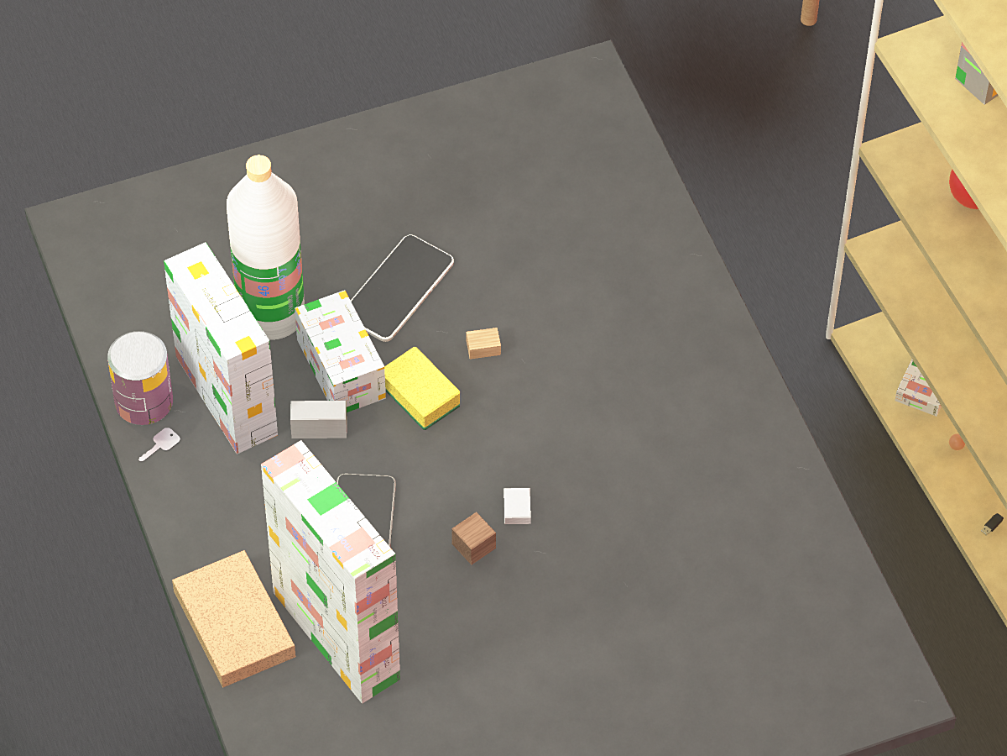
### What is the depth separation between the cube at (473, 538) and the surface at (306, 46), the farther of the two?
1.70 m

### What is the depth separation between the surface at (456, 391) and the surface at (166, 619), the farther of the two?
0.93 m

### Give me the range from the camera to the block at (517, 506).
4.23 m

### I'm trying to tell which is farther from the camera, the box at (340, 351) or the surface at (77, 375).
the surface at (77, 375)

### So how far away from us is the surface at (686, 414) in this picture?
4.32 m

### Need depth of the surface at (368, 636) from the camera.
3.97 m

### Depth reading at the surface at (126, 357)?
4.23 m

